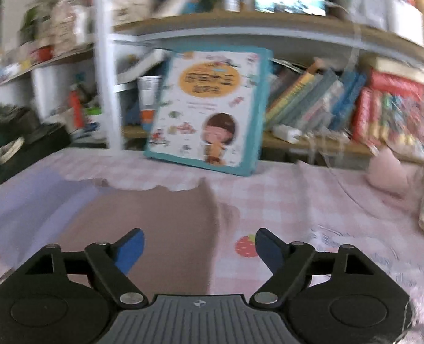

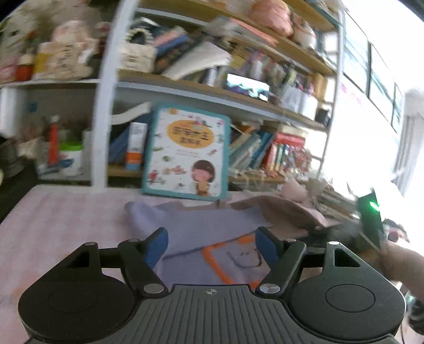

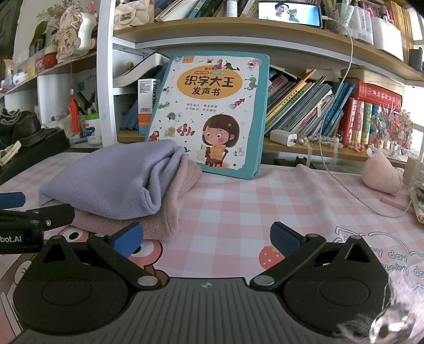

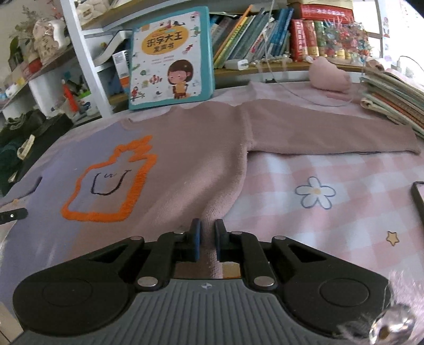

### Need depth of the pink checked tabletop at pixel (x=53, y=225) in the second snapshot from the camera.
Depth: 27.8 cm.

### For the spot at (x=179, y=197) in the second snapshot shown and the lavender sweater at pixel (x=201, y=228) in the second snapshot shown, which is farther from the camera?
Probably the spot at (x=179, y=197) in the second snapshot shown.

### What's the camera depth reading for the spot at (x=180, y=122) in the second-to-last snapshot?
The depth is 38.8 cm.

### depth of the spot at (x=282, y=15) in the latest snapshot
39.6 cm or so.

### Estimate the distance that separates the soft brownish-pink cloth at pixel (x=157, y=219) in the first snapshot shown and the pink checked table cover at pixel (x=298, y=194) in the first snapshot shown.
I'd say 22.2 cm.

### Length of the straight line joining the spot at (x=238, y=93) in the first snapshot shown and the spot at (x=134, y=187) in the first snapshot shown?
Straight line: 26.9 cm.

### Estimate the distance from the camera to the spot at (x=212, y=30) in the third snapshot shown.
38.2 cm, roughly.

